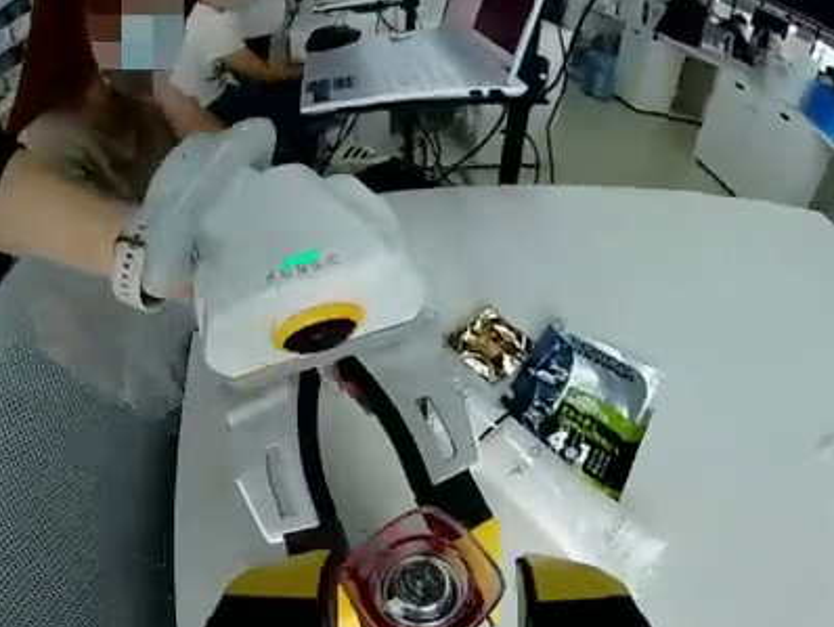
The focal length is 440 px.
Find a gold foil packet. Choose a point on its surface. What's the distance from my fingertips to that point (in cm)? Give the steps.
Where the fingertips would meet: at (467, 544), depth ~ 12.8 cm
Gold foil packet: at (491, 344), depth ~ 37.0 cm
Forward = object depth - fingertip depth = 37.0 - 12.8 = 24.2 cm
Right of the fingertips ~ 4.0 cm
Down from the fingertips ~ -7.2 cm
Total distance = sqrt(forward**2 + right**2 + down**2) = sqrt(24.2**2 + 4.0**2 + (-7.2)**2) = 25.6 cm
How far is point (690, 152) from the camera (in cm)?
243.2
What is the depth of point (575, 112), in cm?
262.2
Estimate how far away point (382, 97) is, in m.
0.425
